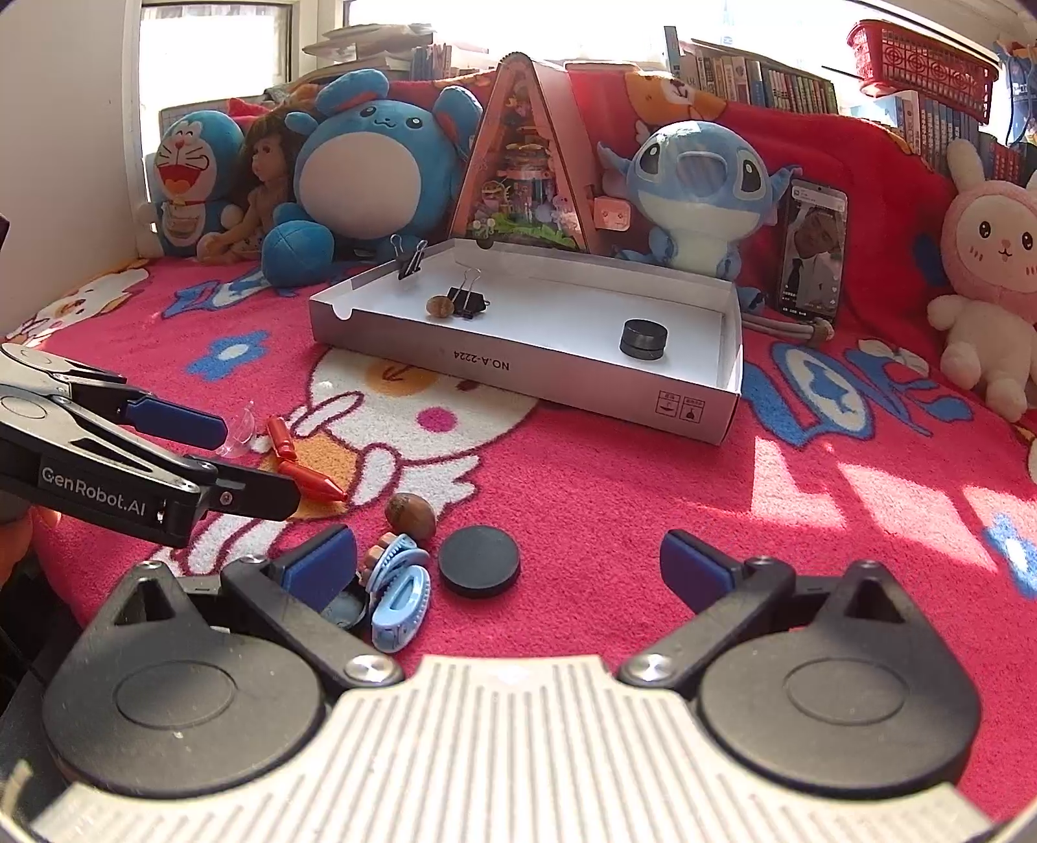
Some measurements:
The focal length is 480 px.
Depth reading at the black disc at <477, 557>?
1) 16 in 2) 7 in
2) 7 in

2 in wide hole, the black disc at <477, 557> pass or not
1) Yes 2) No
1) Yes

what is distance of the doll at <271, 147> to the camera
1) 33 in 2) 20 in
2) 20 in

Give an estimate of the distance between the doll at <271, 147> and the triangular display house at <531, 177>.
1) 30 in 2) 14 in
2) 14 in

